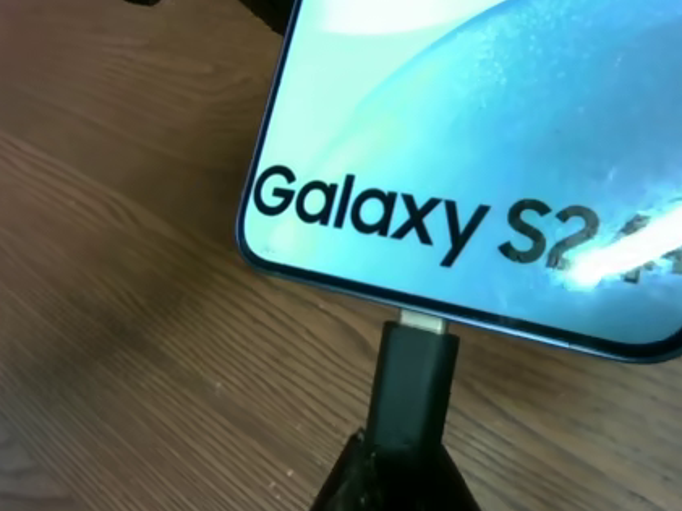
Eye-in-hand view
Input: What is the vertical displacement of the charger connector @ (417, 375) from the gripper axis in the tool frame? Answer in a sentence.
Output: To bring the jaws onto the charger connector @ (417, 375) vertically in the wrist view, the gripper should travel 2.1cm up.
